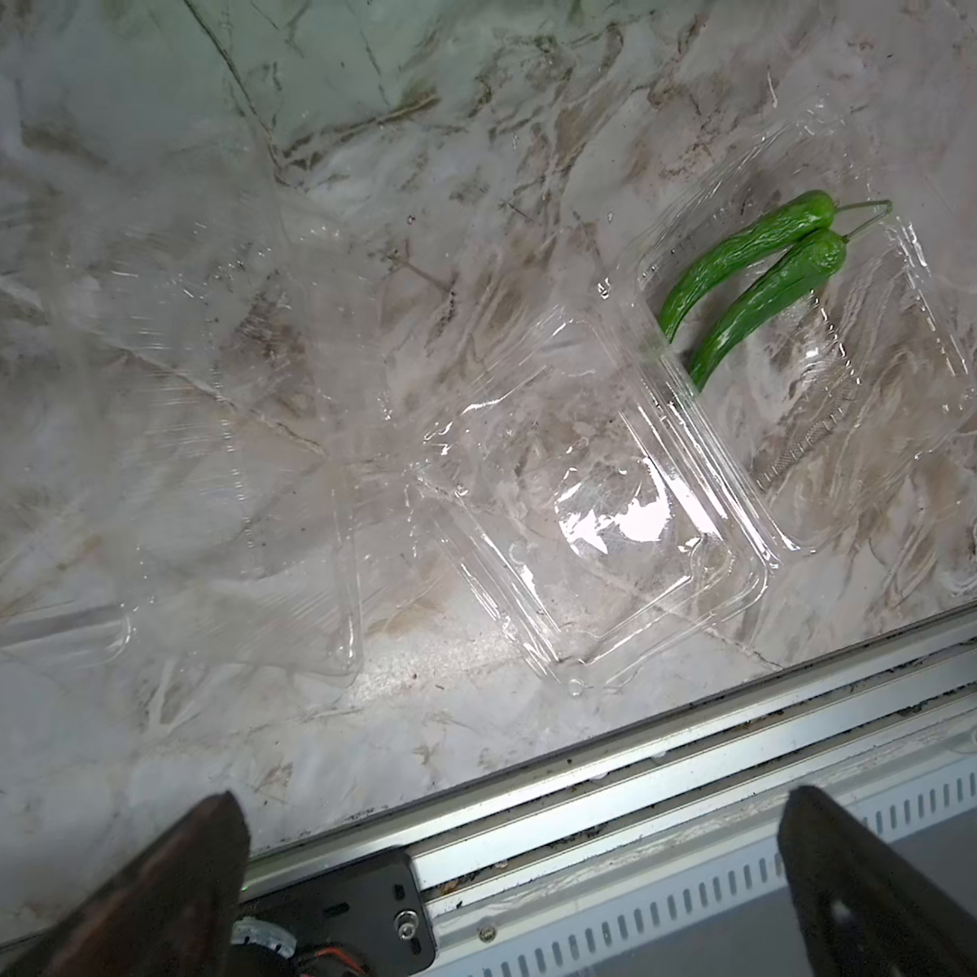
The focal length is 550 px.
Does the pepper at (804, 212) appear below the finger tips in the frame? Nope
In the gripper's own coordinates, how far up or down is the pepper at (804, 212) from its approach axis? Up 8.7 cm
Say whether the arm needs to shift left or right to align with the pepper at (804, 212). right
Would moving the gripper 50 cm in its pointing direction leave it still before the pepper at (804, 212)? Nope
